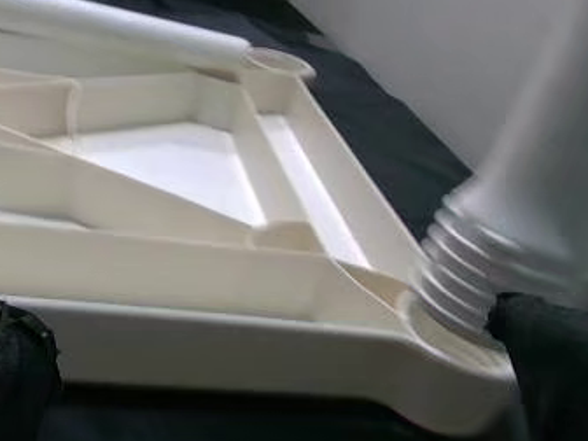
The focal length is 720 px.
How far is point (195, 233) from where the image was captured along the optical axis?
0.32 metres

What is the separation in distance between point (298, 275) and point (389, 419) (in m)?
0.07

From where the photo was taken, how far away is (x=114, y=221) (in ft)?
1.08

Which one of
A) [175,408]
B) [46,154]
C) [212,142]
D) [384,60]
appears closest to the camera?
[175,408]

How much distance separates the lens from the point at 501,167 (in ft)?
0.88

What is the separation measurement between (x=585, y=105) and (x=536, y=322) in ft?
0.57

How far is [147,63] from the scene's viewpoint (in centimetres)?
48.7

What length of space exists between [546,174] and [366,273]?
3.34 inches

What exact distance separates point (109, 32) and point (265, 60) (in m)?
0.12

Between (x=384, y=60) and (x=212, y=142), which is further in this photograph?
(x=384, y=60)

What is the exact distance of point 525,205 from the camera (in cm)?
26.0

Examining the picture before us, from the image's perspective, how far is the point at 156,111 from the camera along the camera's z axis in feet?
1.54

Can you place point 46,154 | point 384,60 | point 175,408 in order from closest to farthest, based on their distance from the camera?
point 175,408 < point 46,154 < point 384,60

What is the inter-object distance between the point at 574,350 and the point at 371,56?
73.4cm

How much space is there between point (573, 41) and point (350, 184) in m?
0.18

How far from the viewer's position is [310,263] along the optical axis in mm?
294

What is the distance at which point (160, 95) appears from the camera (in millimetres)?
467

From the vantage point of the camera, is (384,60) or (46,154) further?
(384,60)

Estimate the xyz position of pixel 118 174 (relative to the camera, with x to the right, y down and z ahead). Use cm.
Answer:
(-8.2, -2.1, 32.6)

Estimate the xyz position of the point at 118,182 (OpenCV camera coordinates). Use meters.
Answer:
(-0.082, -0.017, 0.326)

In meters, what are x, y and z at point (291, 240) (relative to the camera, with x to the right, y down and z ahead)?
(-0.002, 0.009, 0.317)

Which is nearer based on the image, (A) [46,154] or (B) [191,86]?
(A) [46,154]

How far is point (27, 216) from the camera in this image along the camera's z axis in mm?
323
